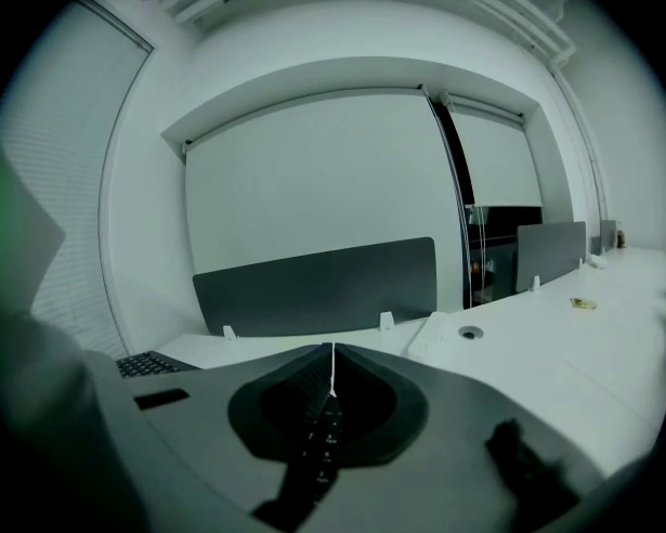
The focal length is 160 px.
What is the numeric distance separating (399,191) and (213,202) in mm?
801

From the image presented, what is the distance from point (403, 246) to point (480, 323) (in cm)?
31.2

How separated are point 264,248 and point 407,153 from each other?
69.7 cm

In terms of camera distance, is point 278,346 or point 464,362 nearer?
point 464,362

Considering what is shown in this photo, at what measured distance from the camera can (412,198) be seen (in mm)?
567

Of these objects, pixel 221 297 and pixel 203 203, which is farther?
pixel 203 203

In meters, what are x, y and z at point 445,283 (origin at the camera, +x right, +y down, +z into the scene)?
(0.470, 0.071, 0.603)

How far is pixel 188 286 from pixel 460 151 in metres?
1.518

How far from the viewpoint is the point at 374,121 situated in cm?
53.2

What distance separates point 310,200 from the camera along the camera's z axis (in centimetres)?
59.6

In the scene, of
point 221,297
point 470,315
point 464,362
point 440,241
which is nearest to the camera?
point 464,362

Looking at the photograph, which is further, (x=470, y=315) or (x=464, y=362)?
(x=470, y=315)

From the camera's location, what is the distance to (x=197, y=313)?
0.703m

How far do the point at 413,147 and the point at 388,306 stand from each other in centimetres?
62.4

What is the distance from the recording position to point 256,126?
56.3 cm

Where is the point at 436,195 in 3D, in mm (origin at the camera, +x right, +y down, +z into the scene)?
(415, -283, 557)

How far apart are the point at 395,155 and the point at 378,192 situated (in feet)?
0.580

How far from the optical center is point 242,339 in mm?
498

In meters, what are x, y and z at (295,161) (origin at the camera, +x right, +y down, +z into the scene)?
(-0.152, -0.418, 0.578)

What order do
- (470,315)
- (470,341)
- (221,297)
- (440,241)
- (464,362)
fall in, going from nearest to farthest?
(464,362) → (470,341) → (470,315) → (221,297) → (440,241)

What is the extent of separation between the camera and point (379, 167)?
1.835 feet

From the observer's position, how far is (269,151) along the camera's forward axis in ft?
1.894

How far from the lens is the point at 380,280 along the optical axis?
0.425 metres
